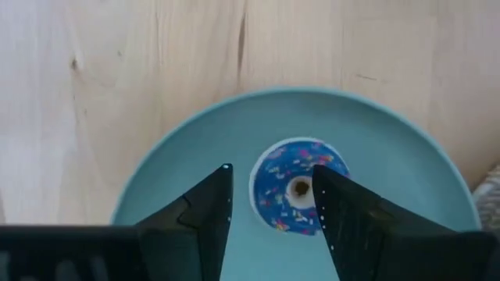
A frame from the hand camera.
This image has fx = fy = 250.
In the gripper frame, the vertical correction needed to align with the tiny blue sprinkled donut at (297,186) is 0.005 meters down.
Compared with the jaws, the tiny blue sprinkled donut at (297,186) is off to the right.
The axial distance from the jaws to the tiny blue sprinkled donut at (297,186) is 0.006 meters.
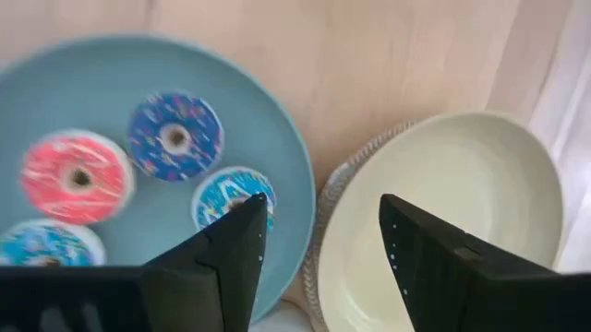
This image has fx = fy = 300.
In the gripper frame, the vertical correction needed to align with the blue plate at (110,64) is 0.051 meters up.
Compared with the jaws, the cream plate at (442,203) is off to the right.
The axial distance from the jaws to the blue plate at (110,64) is 0.059 meters.
